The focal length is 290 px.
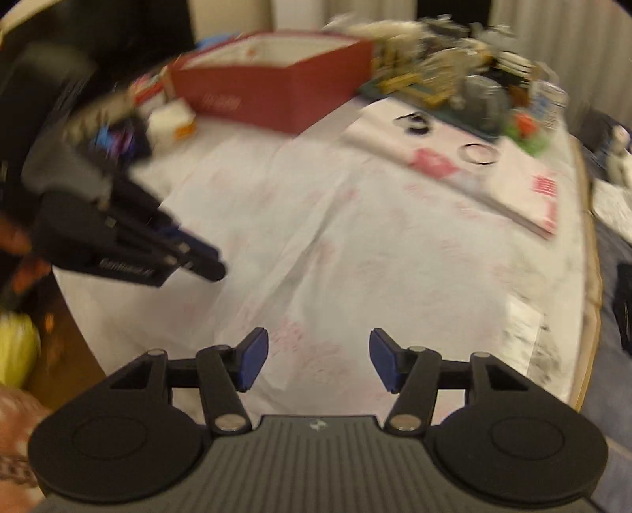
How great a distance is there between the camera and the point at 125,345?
0.653ft

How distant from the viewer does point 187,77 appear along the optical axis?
35.6cm

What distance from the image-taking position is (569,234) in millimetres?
259

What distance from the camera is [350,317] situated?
213 millimetres

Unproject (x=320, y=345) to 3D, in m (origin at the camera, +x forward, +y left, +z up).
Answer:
(0.202, -0.001, -0.052)

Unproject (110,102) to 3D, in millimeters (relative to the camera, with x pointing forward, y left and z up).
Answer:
(1106, 1143, 922)

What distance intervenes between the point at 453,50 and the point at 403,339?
1.502 ft

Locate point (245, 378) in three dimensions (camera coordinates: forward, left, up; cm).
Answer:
(9.3, 2.5, -3.6)

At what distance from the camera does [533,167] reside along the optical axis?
0.980 feet

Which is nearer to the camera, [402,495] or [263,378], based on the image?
[402,495]

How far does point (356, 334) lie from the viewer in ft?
0.68

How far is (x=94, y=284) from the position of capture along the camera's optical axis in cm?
23.3

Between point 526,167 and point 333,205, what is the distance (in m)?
0.27

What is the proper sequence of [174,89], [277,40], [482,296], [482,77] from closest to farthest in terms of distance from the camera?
[482,296] → [482,77] → [174,89] → [277,40]

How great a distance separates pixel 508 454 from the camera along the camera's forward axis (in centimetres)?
4.2

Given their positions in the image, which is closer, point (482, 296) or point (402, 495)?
point (402, 495)

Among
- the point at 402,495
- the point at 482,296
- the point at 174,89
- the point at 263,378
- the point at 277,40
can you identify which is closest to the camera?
the point at 402,495

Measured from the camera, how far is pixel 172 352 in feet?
0.65

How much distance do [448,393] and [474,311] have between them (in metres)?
0.08

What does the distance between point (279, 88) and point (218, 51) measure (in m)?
0.28

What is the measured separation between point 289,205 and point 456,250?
0.16 metres

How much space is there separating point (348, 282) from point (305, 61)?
283 millimetres
